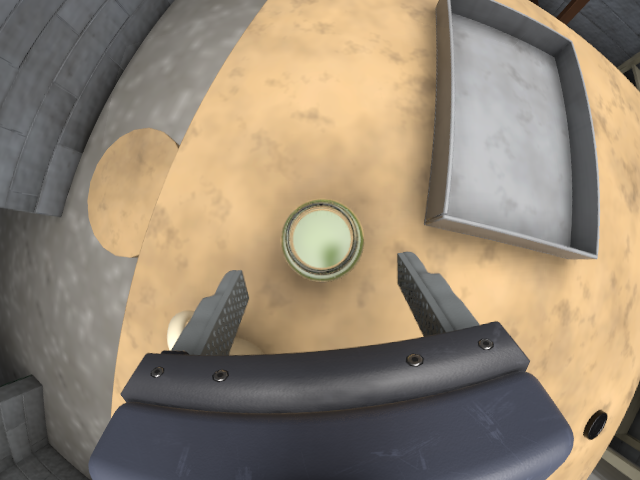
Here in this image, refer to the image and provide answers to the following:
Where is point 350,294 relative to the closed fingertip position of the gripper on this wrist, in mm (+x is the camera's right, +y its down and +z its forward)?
(27, 28, 95)

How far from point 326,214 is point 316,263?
36 mm

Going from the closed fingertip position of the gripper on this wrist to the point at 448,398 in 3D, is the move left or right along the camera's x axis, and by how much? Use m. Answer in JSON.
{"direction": "right", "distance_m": 0.027}

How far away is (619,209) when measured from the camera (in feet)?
0.815

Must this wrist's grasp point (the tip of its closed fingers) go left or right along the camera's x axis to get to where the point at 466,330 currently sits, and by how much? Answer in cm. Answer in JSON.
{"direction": "right", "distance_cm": 4.1}

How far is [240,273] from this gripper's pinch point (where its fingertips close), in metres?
0.046

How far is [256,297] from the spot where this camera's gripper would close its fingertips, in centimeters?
11.9

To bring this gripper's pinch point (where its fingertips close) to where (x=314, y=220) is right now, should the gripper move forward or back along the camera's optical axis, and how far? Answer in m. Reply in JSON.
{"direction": "forward", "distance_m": 0.042}

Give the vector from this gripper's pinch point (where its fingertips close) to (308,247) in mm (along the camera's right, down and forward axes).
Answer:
(-9, -16, 41)

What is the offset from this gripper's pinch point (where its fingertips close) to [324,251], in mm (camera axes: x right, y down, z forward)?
(3, -13, 40)

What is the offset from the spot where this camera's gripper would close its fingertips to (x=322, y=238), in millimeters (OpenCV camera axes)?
(1, -22, 41)

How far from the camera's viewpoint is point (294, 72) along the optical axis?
10.70 inches

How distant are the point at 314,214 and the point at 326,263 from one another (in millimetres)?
36

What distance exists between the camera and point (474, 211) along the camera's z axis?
0.253 meters

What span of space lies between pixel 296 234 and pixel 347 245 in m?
0.037

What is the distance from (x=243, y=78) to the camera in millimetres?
274

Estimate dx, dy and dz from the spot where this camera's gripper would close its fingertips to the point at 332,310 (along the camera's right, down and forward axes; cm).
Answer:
(1.1, 4.3, 9.5)

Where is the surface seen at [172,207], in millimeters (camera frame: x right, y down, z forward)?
(-152, -34, 268)

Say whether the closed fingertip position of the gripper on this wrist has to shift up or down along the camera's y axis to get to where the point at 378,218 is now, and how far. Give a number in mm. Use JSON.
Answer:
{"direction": "up", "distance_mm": 41}

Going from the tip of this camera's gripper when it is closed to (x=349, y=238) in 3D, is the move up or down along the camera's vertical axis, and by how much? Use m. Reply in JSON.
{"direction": "up", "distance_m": 0.022}
